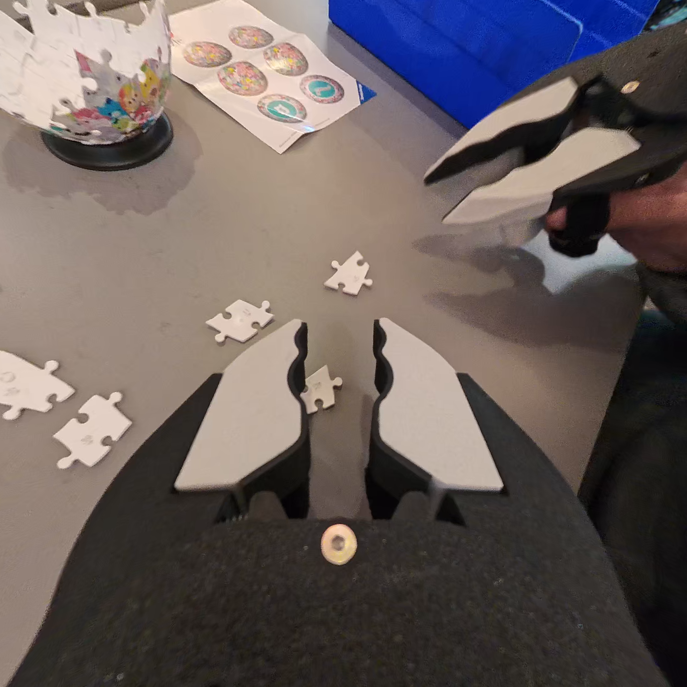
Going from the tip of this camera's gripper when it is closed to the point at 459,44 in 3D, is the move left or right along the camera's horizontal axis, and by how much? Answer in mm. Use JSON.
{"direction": "right", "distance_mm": 110}

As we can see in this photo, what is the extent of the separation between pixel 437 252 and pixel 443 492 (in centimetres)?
22.1

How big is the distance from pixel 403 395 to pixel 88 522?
0.247 feet

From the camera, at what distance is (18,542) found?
0.137 metres

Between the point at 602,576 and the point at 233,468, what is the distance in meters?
0.071

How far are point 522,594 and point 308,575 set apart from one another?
0.107ft

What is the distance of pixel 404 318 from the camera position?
0.709ft

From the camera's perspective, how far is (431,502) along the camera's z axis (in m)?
0.064

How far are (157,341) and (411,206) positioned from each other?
0.753ft

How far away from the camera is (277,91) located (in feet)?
0.933

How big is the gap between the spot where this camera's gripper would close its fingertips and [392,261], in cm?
11.4

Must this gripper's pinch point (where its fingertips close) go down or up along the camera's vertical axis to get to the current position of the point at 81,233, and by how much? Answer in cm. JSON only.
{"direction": "up", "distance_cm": 6.6}

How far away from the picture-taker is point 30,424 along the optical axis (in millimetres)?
154

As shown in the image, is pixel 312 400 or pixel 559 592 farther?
pixel 312 400

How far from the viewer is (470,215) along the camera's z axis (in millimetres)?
174

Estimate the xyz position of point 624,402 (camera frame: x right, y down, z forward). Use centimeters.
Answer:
(21.4, 4.5, 21.9)

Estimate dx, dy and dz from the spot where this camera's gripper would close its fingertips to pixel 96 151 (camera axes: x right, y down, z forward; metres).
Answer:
(-0.182, -0.133, 0.071)

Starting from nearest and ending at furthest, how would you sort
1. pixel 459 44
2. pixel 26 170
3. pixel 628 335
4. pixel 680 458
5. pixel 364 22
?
pixel 680 458
pixel 26 170
pixel 628 335
pixel 459 44
pixel 364 22

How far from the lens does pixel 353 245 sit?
233 millimetres

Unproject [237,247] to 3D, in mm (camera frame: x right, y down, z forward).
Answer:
(-79, -72, 215)

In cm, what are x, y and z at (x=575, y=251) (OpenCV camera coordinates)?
(18.5, -7.3, 22.9)

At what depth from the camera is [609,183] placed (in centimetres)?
14.3

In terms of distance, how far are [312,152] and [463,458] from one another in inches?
11.28

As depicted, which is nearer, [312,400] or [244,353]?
[244,353]

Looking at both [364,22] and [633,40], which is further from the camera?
[364,22]

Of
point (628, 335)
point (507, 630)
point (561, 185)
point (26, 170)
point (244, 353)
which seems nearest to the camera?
point (507, 630)

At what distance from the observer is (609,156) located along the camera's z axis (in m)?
0.145
